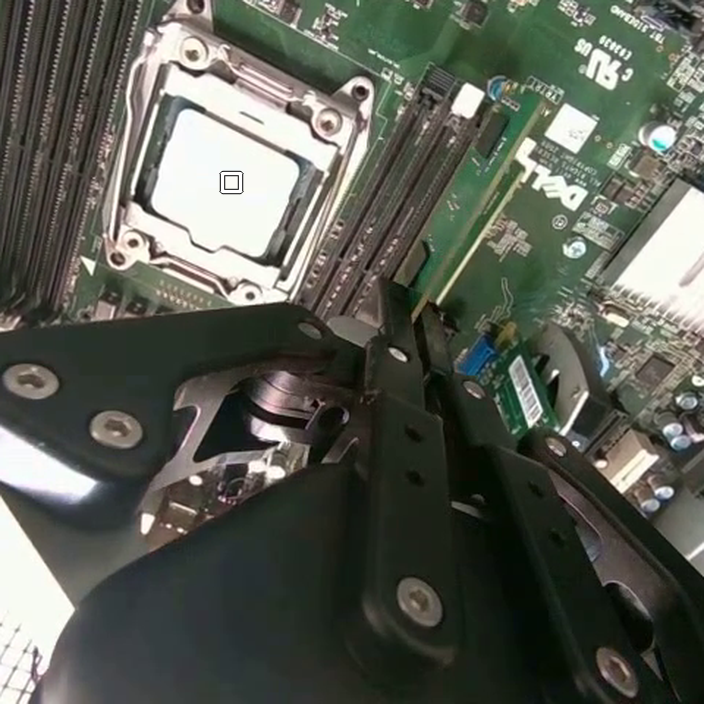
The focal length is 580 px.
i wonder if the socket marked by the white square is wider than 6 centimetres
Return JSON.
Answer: {"result": true}
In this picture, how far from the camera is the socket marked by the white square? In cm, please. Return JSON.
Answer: {"result_cm": 19.7}
